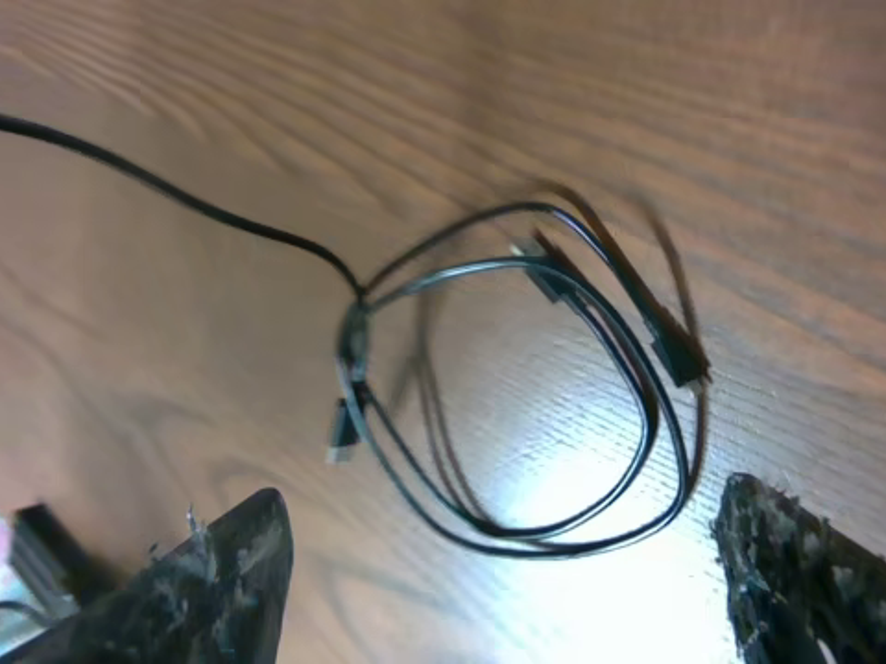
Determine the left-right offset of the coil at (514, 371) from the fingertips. 0.011m to the right
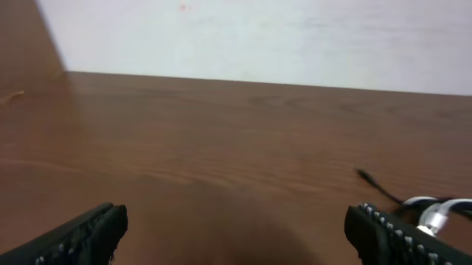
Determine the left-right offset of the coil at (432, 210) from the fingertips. 0.225m to the right
